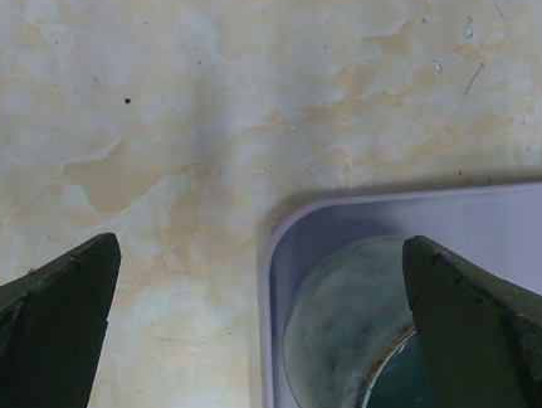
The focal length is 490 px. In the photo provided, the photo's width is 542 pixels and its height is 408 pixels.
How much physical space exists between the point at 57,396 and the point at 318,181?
160mm

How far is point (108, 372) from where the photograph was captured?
233 millimetres

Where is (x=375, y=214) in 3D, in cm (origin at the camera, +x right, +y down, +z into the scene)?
(5.1, 0.5, 24.4)

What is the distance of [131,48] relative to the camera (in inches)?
8.25

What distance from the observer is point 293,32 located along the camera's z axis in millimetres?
224

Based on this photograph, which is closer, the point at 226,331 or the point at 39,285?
the point at 39,285

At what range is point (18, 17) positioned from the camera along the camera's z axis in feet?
0.647

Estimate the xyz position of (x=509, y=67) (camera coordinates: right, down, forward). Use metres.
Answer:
(0.123, -0.071, 0.253)

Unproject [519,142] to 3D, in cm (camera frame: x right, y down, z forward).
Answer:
(13.2, -3.2, 26.2)

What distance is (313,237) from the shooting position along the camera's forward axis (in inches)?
9.25

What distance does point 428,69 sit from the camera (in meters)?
0.243

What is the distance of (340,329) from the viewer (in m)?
0.177

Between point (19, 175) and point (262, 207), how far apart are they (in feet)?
0.357

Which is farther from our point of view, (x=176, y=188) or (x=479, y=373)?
(x=176, y=188)

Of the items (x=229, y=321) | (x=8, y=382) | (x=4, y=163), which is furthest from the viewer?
(x=229, y=321)

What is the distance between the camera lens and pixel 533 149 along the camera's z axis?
0.867 ft

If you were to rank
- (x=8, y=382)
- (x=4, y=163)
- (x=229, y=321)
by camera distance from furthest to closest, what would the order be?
(x=229, y=321)
(x=4, y=163)
(x=8, y=382)

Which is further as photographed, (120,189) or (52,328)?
(120,189)

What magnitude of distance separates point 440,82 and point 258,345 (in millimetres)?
160

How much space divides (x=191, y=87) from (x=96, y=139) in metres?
0.048

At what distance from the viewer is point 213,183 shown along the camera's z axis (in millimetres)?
228

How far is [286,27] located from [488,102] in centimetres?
11.3

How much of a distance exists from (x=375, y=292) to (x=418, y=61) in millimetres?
124
